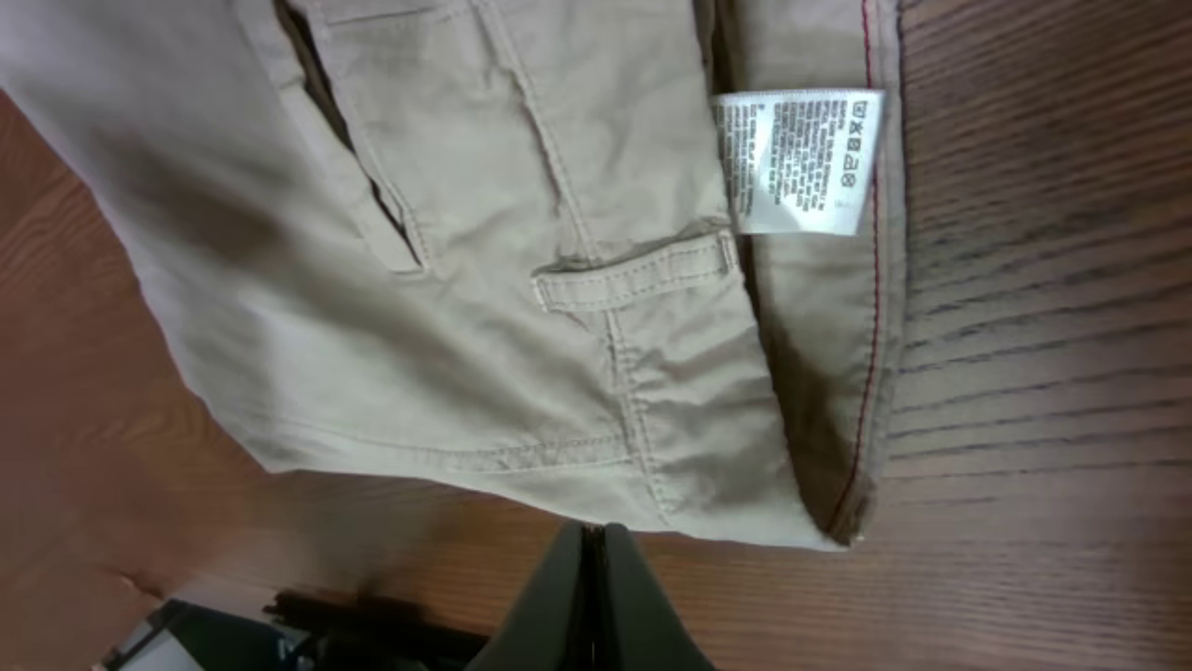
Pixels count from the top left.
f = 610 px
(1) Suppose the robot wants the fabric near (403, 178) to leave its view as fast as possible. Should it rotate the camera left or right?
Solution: Right
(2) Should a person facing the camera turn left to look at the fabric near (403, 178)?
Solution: No
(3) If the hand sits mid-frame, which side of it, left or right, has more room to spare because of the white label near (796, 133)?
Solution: Left
